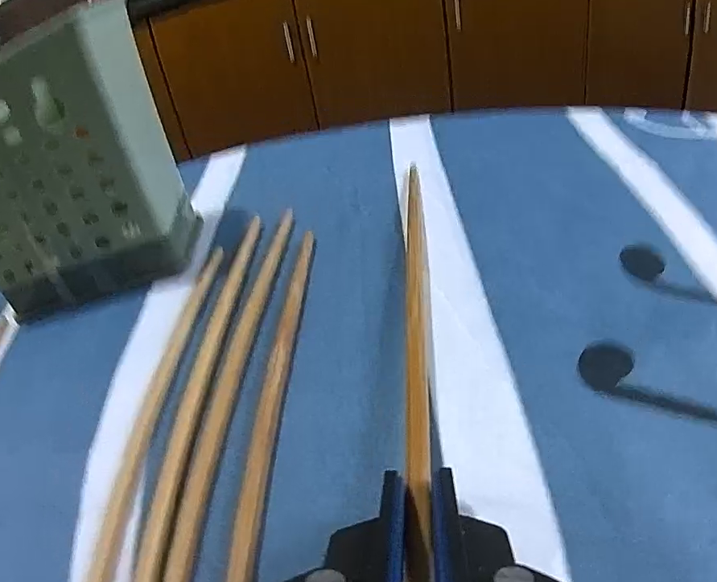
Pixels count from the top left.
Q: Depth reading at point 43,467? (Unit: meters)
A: Point 43,467 is at a depth of 0.168 m.
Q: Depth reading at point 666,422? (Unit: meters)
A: Point 666,422 is at a depth of 0.135 m.
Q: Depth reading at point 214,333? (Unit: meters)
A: Point 214,333 is at a depth of 0.201 m.
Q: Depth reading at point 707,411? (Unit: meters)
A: Point 707,411 is at a depth of 0.133 m.
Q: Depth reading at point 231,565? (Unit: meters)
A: Point 231,565 is at a depth of 0.124 m.
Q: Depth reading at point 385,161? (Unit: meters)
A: Point 385,161 is at a depth of 0.301 m.
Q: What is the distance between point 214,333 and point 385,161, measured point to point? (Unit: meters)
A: The straight-line distance between point 214,333 and point 385,161 is 0.159 m.
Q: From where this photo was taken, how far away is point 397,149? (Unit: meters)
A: The distance from the camera to point 397,149 is 0.312 m.
